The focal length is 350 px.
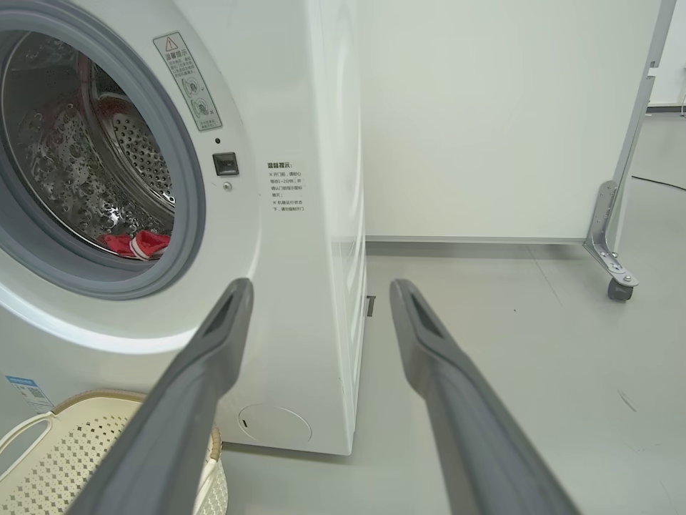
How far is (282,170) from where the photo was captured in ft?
1.05

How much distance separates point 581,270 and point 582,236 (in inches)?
3.61

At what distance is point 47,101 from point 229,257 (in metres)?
0.54

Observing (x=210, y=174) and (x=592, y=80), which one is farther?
(x=592, y=80)

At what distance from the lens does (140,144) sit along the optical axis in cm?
71.8

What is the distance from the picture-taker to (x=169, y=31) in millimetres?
290

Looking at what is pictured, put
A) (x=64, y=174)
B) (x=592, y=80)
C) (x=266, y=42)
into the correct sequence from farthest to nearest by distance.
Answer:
(x=592, y=80), (x=64, y=174), (x=266, y=42)

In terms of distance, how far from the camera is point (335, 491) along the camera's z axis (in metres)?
0.49

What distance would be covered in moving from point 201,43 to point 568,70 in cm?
79.5

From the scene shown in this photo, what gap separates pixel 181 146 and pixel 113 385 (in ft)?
1.30

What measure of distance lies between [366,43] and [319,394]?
742mm

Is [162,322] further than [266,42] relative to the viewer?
Yes

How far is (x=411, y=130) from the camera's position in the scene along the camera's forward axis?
87.6 cm

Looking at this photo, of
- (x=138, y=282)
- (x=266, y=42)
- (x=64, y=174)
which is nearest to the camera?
(x=266, y=42)

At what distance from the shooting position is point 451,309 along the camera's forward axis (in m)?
0.86

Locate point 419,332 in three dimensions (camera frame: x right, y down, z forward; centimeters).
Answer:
(2.1, 2.1, 9.7)

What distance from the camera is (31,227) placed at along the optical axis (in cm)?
44.4

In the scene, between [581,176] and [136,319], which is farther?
[581,176]

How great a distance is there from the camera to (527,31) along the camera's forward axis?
2.509ft

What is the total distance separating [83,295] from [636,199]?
1636mm

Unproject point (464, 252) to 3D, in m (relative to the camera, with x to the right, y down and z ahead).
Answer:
(0.356, -0.011, 1.077)

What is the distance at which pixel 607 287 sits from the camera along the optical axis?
884 millimetres

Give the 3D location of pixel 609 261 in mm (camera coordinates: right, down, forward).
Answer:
(628, 11, 878)
